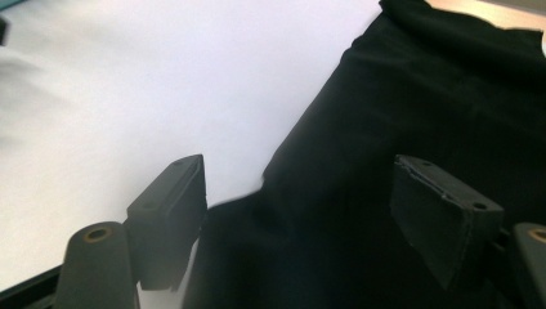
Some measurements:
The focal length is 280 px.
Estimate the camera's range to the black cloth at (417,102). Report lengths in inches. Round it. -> 8in or so.
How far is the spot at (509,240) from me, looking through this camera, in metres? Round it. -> Depth: 0.06m.
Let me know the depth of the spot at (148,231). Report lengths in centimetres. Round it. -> Around 6cm.
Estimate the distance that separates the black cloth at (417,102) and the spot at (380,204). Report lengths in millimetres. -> I'd say 93mm.
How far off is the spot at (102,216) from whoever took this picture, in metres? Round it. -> Depth: 0.16m.
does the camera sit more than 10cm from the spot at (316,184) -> yes
